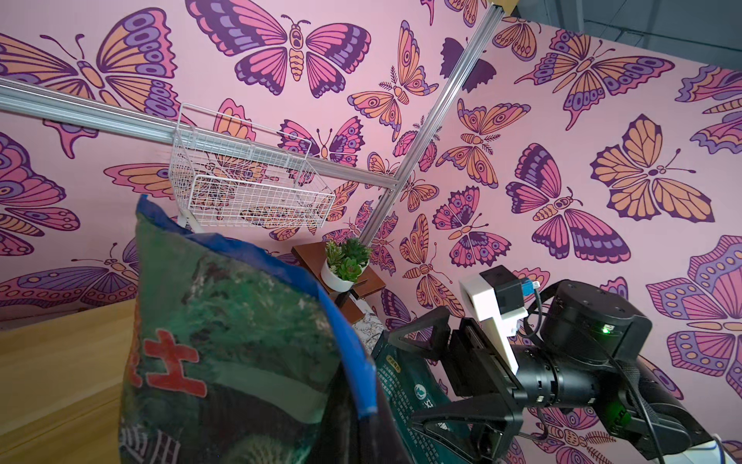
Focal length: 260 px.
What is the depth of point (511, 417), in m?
0.202
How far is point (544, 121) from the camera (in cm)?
64.9
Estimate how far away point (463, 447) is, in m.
0.215
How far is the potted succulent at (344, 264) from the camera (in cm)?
58.3
